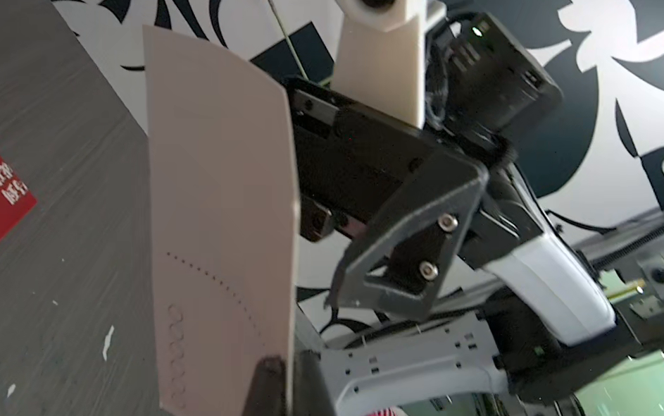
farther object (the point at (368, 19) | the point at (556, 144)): the point at (556, 144)
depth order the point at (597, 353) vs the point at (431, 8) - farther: the point at (597, 353)
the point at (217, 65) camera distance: 0.088 m
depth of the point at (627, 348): 0.490 m
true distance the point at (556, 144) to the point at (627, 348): 0.354 m
